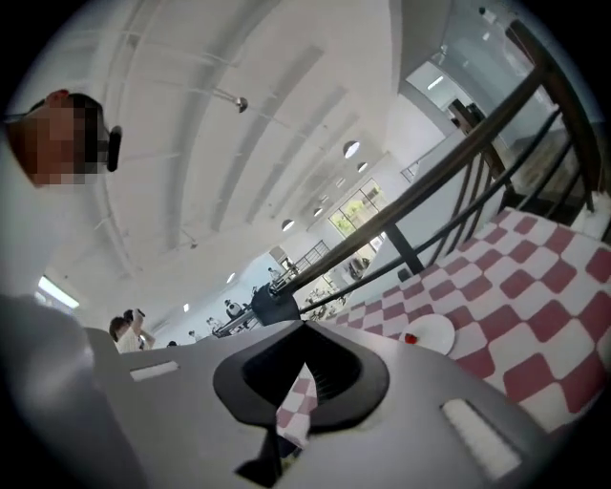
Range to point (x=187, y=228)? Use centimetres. 314.4 cm
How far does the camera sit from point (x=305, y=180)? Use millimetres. 5255 mm
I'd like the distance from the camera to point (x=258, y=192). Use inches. 172.6 in
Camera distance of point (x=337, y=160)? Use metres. 4.854 m
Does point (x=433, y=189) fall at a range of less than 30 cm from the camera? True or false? false
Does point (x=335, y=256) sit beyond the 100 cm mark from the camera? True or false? false
